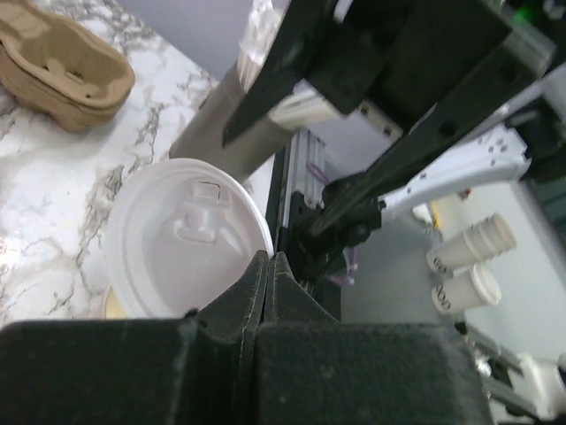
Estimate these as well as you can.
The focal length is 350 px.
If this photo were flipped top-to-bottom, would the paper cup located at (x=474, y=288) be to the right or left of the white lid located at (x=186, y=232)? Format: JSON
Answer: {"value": "right"}
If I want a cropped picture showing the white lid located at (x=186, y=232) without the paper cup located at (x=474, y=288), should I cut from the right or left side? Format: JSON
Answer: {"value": "right"}
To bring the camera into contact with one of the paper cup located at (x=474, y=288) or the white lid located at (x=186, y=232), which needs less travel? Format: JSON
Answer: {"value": "the white lid"}
